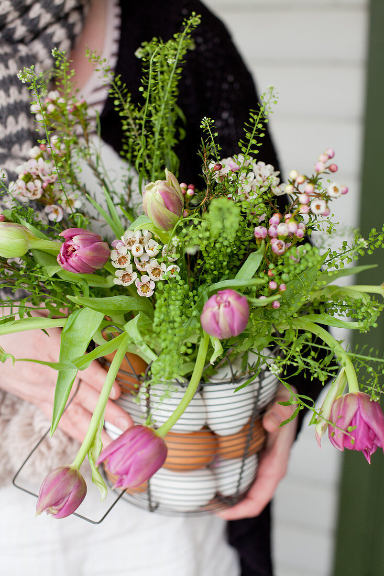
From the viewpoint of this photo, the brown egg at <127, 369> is 0.589 metres away.
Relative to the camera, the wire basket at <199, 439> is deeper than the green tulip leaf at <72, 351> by 0.104 metres.
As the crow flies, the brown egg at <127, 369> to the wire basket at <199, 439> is 0.101 metres.
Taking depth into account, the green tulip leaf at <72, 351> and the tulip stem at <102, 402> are 0.050 metres apart.
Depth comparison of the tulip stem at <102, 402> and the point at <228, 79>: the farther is the point at <228, 79>.
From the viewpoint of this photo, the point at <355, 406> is 0.465 metres away.
